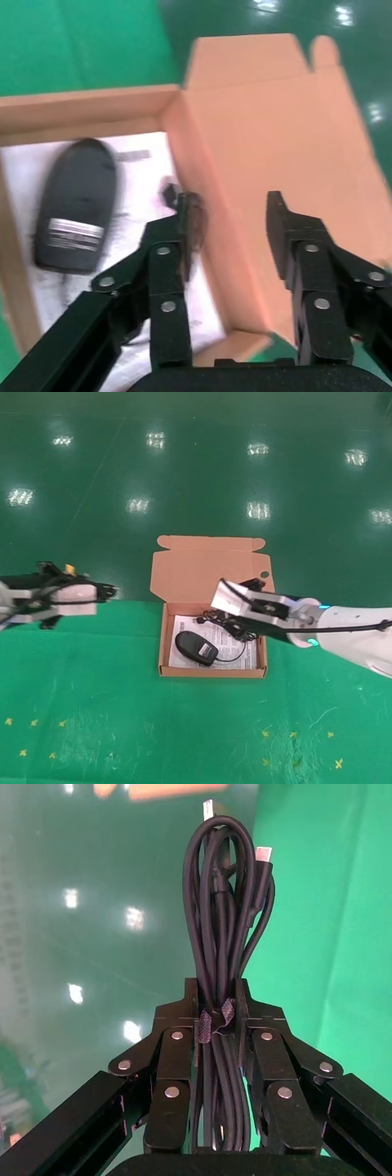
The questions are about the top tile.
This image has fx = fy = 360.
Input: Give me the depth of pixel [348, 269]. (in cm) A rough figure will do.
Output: 11 centimeters
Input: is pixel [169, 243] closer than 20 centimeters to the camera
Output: yes
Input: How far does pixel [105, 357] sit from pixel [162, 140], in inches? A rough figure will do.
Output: 10 inches
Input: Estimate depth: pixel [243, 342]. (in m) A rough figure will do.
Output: 0.29 meters
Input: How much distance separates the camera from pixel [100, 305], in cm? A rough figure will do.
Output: 10 centimeters
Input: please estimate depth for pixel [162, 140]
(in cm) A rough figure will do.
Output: 34 centimeters
